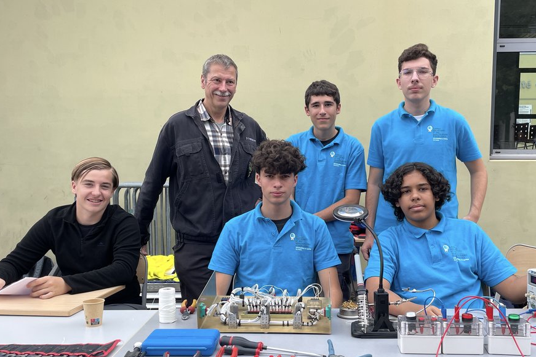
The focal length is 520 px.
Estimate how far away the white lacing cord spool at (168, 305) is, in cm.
187.2
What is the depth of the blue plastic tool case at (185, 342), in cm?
155.6
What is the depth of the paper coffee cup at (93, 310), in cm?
184.9
